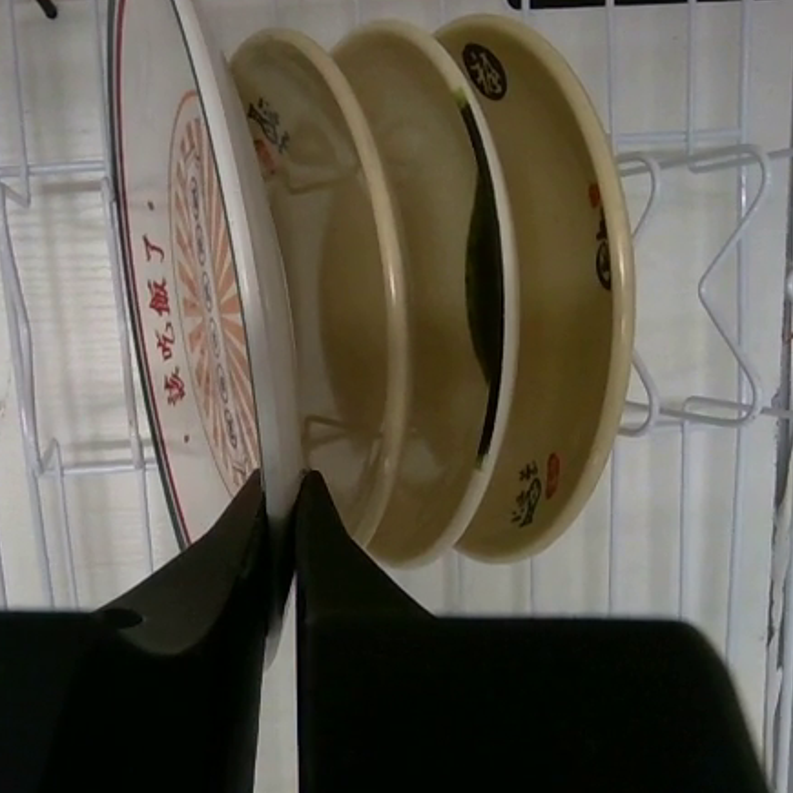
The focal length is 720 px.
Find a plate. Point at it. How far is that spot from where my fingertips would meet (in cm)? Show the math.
Where the fingertips would meet: at (289, 486), depth ≈ 14.9 cm
Plate: at (576, 257), depth ≈ 16.0 cm
Ahead = object depth - fingertip depth = 16.0 - 14.9 = 1.1 cm
Right of the fingertips ≈ 6.4 cm
Down from the fingertips ≈ -5.0 cm
Total distance = √(ahead² + right² + down²) = √(1.1² + 6.4² + (-5.0)²) = 8.2 cm
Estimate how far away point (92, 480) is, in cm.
29.4
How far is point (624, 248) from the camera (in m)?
0.141
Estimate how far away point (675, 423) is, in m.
0.299
